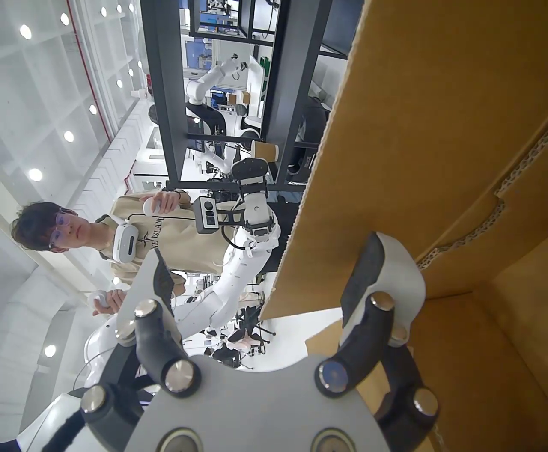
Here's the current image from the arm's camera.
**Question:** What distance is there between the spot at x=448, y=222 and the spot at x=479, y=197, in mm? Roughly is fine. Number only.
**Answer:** 22

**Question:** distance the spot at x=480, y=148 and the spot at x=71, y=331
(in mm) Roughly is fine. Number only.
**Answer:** 5462

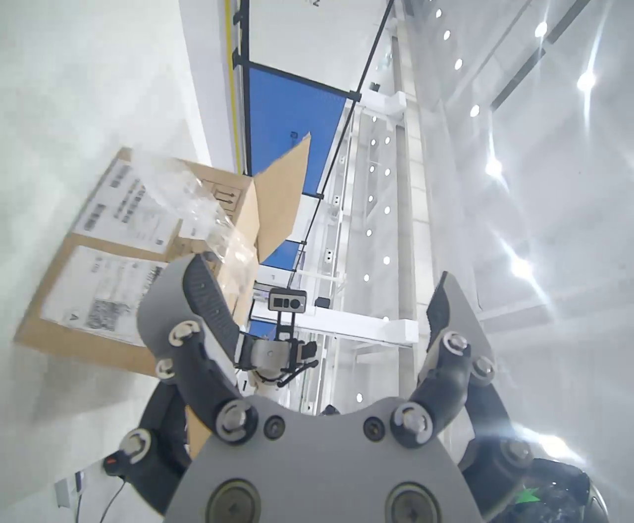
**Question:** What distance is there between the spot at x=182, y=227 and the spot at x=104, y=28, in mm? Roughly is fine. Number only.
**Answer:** 204

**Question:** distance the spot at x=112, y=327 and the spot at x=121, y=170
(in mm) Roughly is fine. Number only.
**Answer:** 177

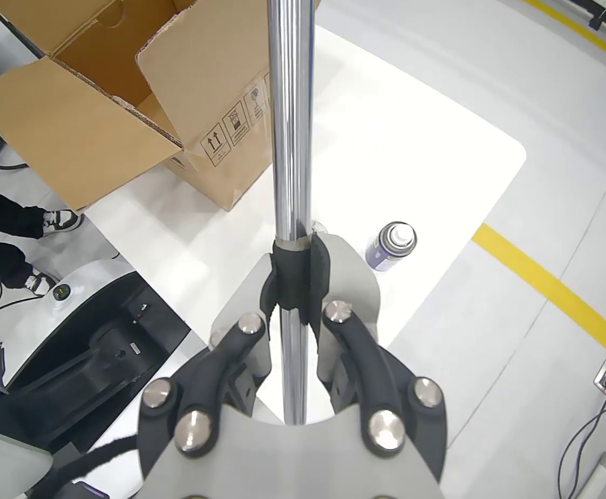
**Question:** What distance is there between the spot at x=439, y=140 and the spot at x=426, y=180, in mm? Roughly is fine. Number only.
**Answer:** 87

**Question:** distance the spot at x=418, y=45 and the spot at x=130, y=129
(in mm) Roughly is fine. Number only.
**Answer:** 1686

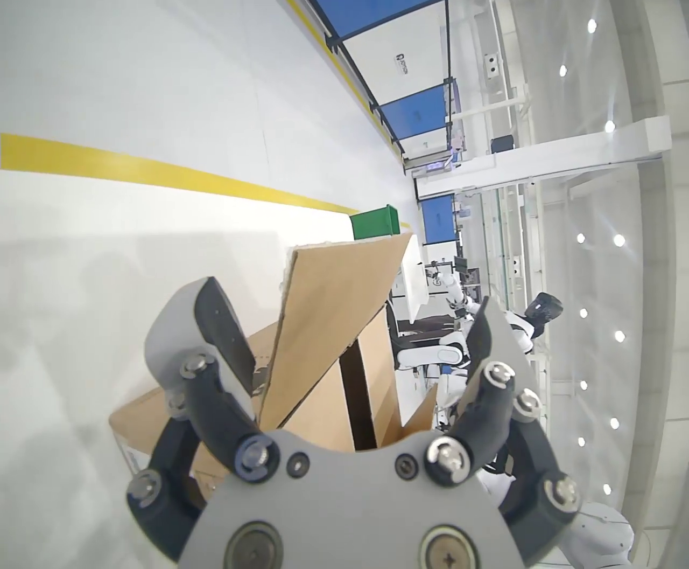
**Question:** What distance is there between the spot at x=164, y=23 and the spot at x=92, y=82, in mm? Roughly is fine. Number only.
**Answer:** 454

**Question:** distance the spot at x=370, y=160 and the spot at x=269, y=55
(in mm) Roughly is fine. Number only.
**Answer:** 1913

